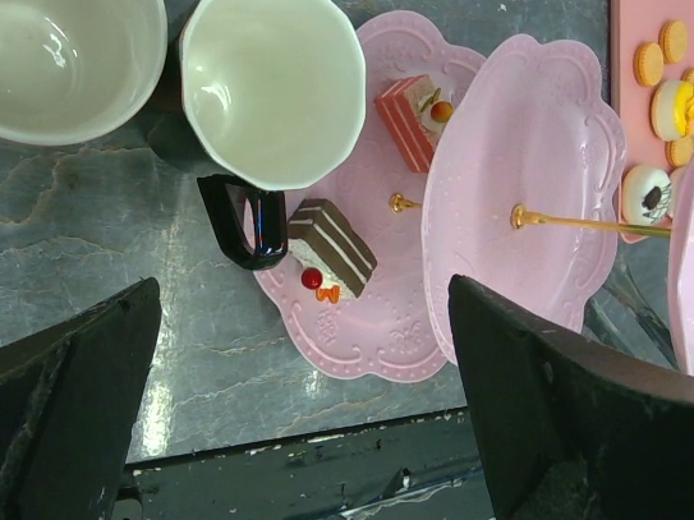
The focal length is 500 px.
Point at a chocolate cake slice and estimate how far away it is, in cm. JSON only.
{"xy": [325, 243], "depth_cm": 31.4}
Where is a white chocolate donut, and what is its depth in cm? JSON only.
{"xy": [647, 184], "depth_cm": 52.9}
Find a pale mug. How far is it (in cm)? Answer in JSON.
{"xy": [30, 26], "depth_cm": 23.6}
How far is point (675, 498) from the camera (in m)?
0.061
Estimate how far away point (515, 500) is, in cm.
10.1
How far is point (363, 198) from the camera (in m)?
0.358
